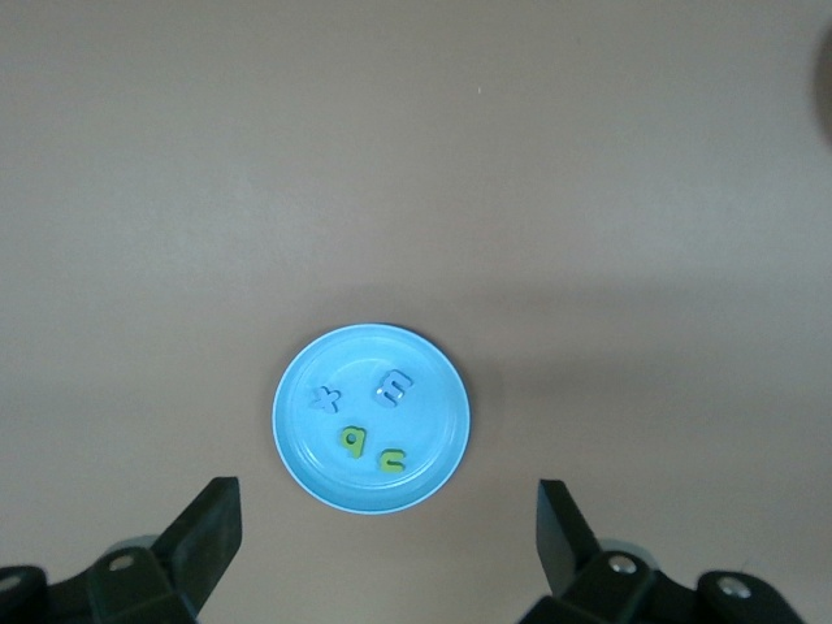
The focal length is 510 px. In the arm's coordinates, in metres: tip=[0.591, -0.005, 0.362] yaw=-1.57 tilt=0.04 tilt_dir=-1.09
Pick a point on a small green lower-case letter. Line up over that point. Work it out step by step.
Small green lower-case letter: pixel (391, 458)
Going straight down, the gripper lands at: (399, 353)
Error right in the picture ≈ -0.011 m
Error up in the picture ≈ -0.112 m
Picture right, in the arm's axes = (cos(yaw), sin(yaw)) = (cos(-1.57), sin(-1.57)) = (0.001, -1.000)
Picture up, in the arm's axes = (-sin(yaw), cos(yaw)) = (1.000, 0.001)
Move = error right · picture right + error up · picture up = -0.011 · (0.001, -1.000) + (-0.112) · (1.000, 0.001) = (-0.112, 0.011) m
Target = tip + move = (0.591, -0.005) + (-0.112, 0.011) = (0.479, 0.006) m
Length of the move = √((-0.112)² + 0.011²) = 0.113 m
Lined up to begin with (within 0.02 m)? 0.113 ≥ 0.02, so no
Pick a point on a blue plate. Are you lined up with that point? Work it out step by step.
Blue plate: pixel (371, 416)
Going straight down, the gripper lands at: (399, 353)
Error right in the picture ≈ -0.031 m
Error up in the picture ≈ -0.067 m
Picture right, in the arm's axes = (cos(yaw), sin(yaw)) = (cos(-1.57), sin(-1.57)) = (0.001, -1.000)
Picture up, in the arm's axes = (-sin(yaw), cos(yaw)) = (1.000, 0.001)
Move = error right · picture right + error up · picture up = -0.031 · (0.001, -1.000) + (-0.067) · (1.000, 0.001) = (-0.067, 0.031) m
Target = tip + move = (0.591, -0.005) + (-0.067, 0.031) = (0.524, 0.026) m
Length of the move = √((-0.067)² + 0.031²) = 0.074 m
Lined up (within 0.02 m)? 0.074 ≥ 0.02, so no
